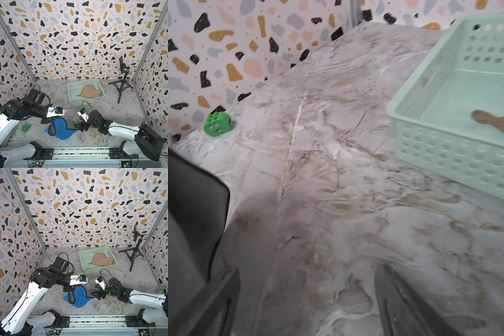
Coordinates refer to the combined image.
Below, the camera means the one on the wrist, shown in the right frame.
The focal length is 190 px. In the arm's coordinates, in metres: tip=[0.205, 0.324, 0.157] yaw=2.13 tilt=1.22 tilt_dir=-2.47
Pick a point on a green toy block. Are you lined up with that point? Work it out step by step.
Green toy block: at (217, 125)
Going straight down, the gripper lands at: (347, 314)
Offset right in the image ≈ -0.262 m
Offset up in the image ≈ 0.347 m
Image right, in the arm's axes = (cos(yaw), sin(yaw)) = (cos(2.13), sin(2.13)) = (-0.531, 0.848)
Image up, in the arm's axes = (-sin(yaw), cos(yaw)) = (-0.848, -0.531)
Move = offset right × image right + offset up × image up = -0.262 × (-0.531, 0.848) + 0.347 × (-0.848, -0.531) = (-0.155, -0.406) m
New position = tip + move = (0.205, 0.324) + (-0.155, -0.406) = (0.050, -0.082) m
Length of the move = √((-0.155)² + (-0.406)²) = 0.435 m
Lined up (within 0.02 m)? 0.435 ≥ 0.02, so no
